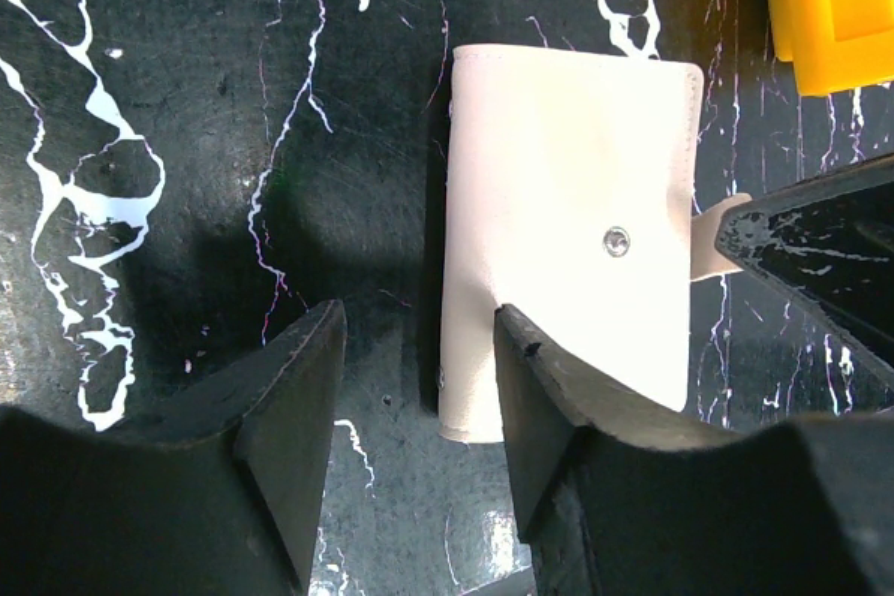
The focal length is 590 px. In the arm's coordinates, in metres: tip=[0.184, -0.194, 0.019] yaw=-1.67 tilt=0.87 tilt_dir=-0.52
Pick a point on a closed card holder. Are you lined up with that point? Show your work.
Closed card holder: at (571, 162)
Where the gripper would land, going straight down: (396, 308)
Error right in the image ≈ 0.041 m
Error up in the image ≈ 0.040 m
Image right, in the arm's axes = (cos(yaw), sin(yaw)) = (cos(-1.67), sin(-1.67)) = (-0.099, -0.995)
Image up, in the arm's axes = (-sin(yaw), cos(yaw)) = (0.995, -0.099)
Move = error right × image right + error up × image up = 0.041 × (-0.099, -0.995) + 0.040 × (0.995, -0.099) = (0.036, -0.045) m
Goal = tip + move = (0.184, -0.194) + (0.036, -0.045) = (0.220, -0.239) m
Distance to move = √(0.036² + (-0.045)²) = 0.058 m
Lined up (within 0.02 m)? 0.058 ≥ 0.02, so no
